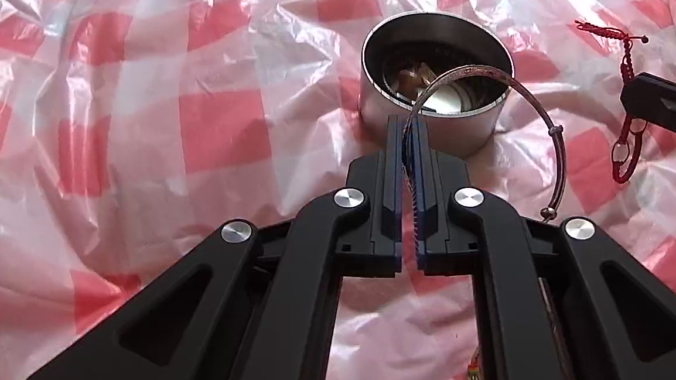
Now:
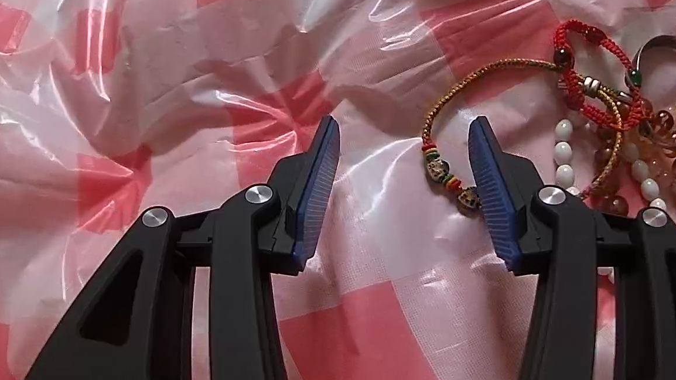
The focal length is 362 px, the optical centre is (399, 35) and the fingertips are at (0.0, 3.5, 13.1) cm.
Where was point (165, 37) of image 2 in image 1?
[154, 193]
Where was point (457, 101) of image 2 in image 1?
[408, 291]
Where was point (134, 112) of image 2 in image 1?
[123, 245]
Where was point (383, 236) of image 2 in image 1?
out of view
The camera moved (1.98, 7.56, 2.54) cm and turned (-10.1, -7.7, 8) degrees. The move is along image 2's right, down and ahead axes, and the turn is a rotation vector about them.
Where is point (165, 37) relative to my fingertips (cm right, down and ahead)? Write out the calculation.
Same point in image 1: (154, 193)
Lens distortion: too large to triangulate
Depth: about 16.6 cm
Right of the camera: about -12.6 cm
Down from the camera: about 0.1 cm
From the fingertips = (right, down, depth) - fingertips = (-12.6, 0.1, 16.6) - (0.0, 3.5, 13.1) = (-12.6, -3.4, 3.5) cm
Between the fingers? no
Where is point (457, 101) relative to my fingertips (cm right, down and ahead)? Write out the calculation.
Same point in image 1: (408, 291)
Lens distortion: too large to triangulate
Depth: about 15.0 cm
Right of the camera = (x - centre x) * depth / focal length = (457 - 399) * 15.0 / 362 = 2.4 cm
Down from the camera = (y - centre y) * depth / focal length = (101 - 35) * 15.0 / 362 = 2.7 cm
From the fingertips = (right, down, depth) - fingertips = (2.4, 2.7, 15.0) - (0.0, 3.5, 13.1) = (2.4, -0.8, 1.9) cm
Between the fingers? no
